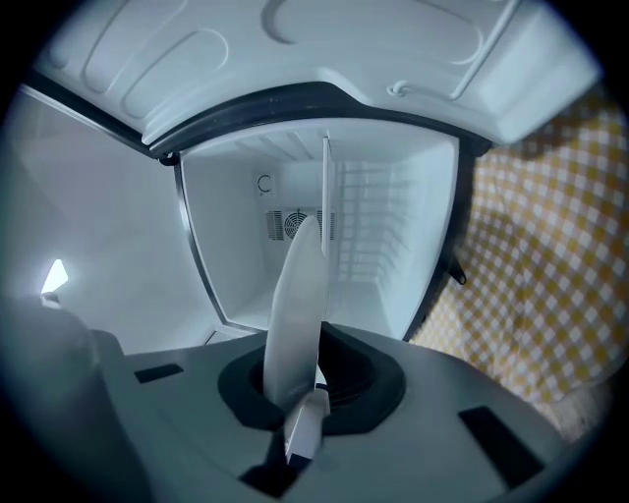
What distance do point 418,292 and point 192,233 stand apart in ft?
1.404

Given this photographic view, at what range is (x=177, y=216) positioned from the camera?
52.34 inches

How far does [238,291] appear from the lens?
358 millimetres

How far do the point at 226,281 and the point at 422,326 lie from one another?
455 millimetres

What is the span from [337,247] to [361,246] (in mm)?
67

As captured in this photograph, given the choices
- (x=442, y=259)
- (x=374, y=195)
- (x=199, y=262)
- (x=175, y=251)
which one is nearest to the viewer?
(x=442, y=259)

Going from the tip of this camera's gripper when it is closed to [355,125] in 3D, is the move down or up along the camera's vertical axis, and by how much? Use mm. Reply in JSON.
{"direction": "up", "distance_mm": 201}

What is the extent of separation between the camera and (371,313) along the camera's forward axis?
343 mm

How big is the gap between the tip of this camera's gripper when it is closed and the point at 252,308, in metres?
0.313

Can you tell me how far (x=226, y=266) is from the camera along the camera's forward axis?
1.043ft

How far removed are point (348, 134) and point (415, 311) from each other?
31.2 centimetres

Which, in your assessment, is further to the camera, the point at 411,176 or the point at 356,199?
the point at 356,199

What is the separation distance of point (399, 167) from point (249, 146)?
1.020ft

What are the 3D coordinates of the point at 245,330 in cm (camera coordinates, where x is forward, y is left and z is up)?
(32.7, 17.2, -19.4)

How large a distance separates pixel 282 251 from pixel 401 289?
1.124 feet

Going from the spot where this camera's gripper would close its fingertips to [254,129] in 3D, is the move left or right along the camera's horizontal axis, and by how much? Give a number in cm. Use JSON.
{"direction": "left", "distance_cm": 7.0}

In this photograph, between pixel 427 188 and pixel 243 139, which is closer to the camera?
pixel 243 139

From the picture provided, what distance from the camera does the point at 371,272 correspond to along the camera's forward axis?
441 mm

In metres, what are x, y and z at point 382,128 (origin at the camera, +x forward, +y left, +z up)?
(0.137, -0.080, 0.147)

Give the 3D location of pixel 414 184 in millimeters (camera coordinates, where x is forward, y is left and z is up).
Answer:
(241, -191, 132)

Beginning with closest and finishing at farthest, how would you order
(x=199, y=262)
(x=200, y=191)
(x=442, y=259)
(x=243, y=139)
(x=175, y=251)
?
(x=243, y=139) < (x=442, y=259) < (x=200, y=191) < (x=199, y=262) < (x=175, y=251)

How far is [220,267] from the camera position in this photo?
30.1 centimetres

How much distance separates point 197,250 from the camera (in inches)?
9.75

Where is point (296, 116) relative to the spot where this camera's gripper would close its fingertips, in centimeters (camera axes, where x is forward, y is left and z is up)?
(2.9, 1.4, 20.9)

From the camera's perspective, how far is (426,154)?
18.9cm

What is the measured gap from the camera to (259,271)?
0.459 metres

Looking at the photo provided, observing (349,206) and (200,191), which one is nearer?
(200,191)
